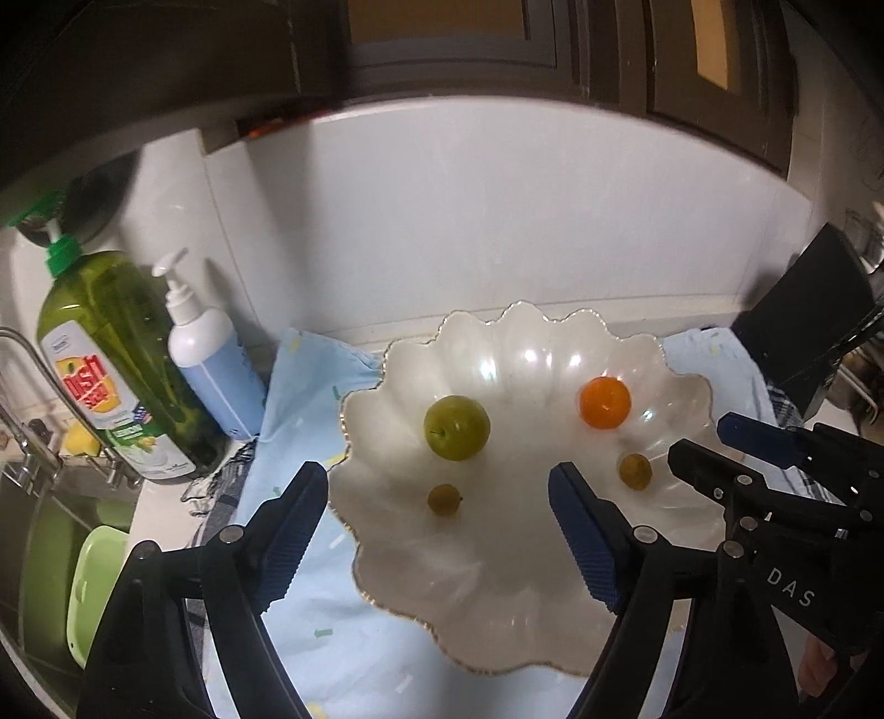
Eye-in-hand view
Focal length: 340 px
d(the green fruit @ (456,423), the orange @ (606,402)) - 0.122 m.
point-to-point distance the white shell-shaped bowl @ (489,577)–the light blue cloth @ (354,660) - 0.104 m.
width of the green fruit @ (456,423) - 0.047 m.
